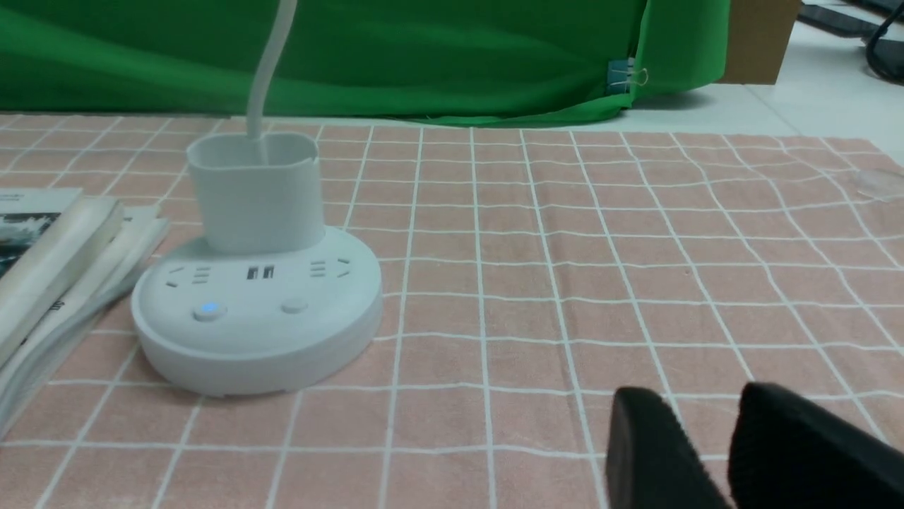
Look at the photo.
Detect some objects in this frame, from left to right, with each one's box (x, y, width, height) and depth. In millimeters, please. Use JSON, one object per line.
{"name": "green cloth", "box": [0, 0, 729, 127], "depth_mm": 633}
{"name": "white round lamp base", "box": [131, 227, 252, 170], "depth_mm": 326}
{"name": "brown cardboard box", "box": [719, 0, 82, 84], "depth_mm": 693}

